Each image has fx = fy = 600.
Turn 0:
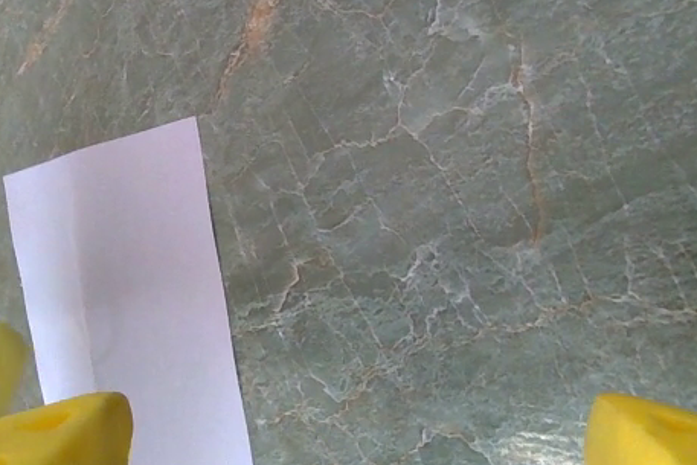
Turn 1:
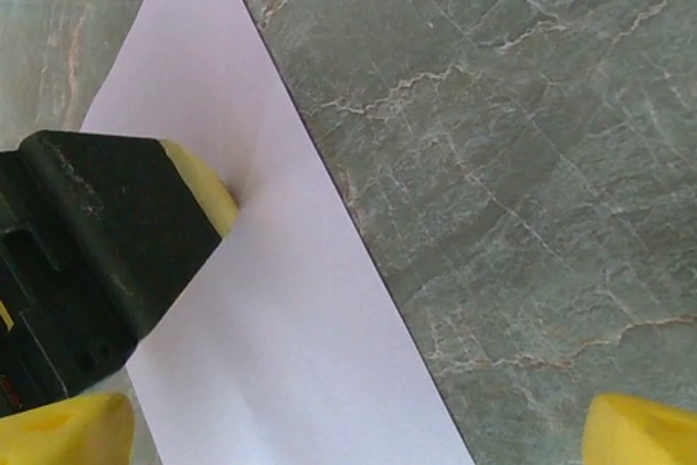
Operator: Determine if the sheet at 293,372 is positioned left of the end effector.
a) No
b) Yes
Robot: b
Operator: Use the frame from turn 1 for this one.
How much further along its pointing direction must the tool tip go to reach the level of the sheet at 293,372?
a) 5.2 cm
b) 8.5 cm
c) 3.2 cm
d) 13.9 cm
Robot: b
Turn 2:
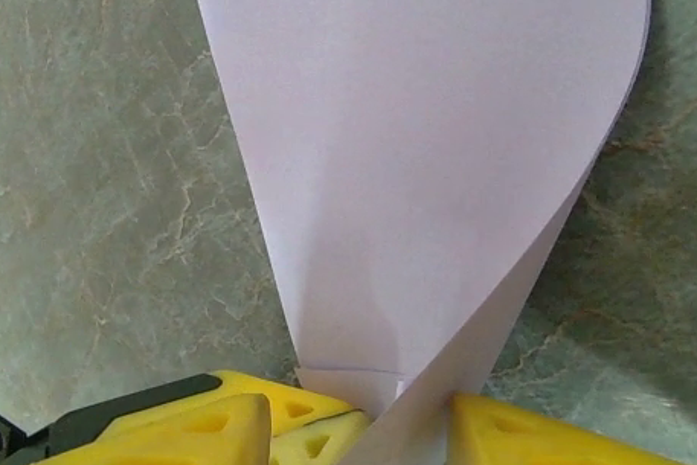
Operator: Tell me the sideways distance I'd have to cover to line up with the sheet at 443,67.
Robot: 1.5 cm to the right
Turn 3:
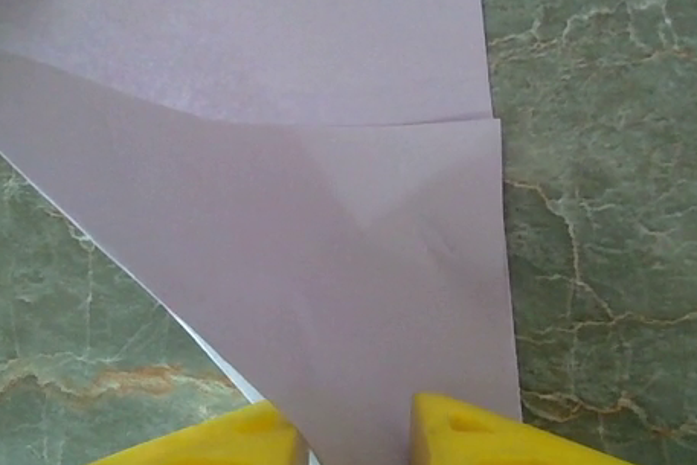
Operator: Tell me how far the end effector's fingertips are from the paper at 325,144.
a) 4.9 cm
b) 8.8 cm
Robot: a
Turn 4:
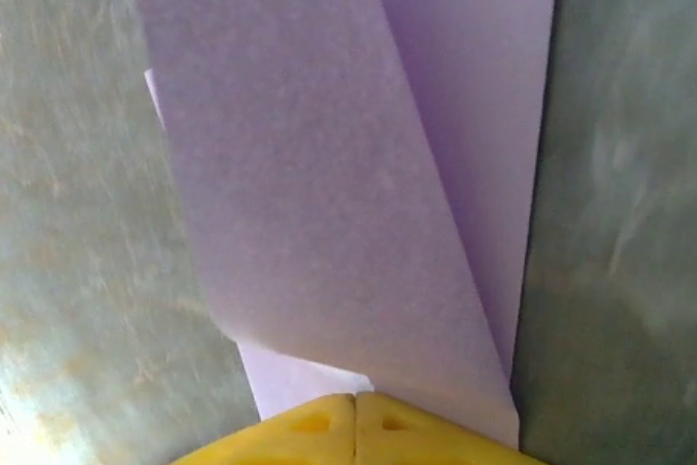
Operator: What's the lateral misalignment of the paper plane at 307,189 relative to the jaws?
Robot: 0.6 cm to the left
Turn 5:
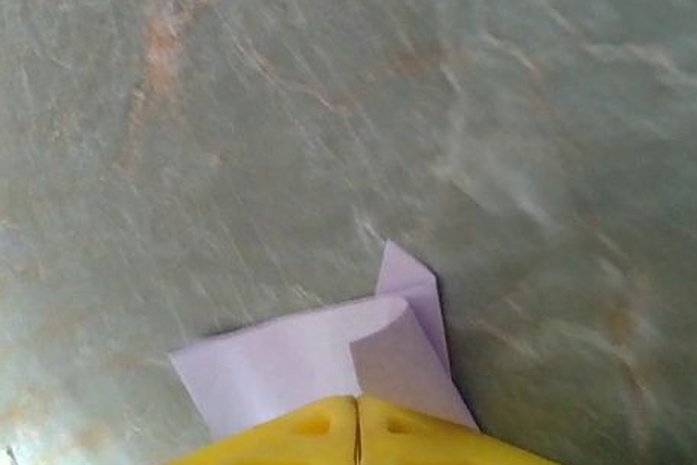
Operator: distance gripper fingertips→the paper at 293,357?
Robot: 1.7 cm
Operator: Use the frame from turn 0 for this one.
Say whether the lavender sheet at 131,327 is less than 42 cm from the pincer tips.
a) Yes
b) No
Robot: a
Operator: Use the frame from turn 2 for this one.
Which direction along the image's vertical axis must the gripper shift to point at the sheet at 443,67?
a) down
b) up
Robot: b
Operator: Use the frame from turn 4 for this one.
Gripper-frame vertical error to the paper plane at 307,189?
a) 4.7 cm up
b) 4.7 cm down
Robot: a
